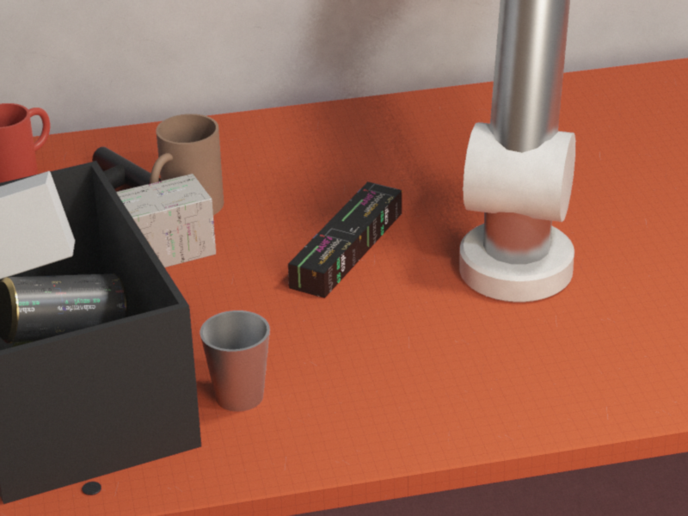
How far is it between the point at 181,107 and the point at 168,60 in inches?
2.98

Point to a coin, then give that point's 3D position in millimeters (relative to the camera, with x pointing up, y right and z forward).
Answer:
(91, 488), at (-221, -242, 1633)

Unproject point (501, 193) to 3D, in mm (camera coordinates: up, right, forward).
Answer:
(69, 169, 1822)

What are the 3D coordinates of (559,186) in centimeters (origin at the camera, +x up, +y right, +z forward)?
(7.6, 22.8, 180.1)

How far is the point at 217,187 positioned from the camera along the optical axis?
80.11 inches

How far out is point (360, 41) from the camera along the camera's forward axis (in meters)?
2.38

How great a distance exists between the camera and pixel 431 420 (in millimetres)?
1710

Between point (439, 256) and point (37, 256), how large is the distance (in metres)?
0.49

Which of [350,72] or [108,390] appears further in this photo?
[350,72]

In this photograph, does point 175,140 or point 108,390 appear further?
point 175,140

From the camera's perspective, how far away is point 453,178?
2107mm

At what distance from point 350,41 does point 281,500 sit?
3.023ft

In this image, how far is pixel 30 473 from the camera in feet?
5.29

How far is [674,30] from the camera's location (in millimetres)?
2477

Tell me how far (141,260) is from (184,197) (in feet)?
0.81

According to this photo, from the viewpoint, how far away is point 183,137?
2055 mm

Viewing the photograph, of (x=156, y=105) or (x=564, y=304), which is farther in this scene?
(x=156, y=105)

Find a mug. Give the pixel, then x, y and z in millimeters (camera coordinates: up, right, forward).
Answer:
(190,153), at (122, -179, 1988)

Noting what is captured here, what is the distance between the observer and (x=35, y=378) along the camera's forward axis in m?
1.56
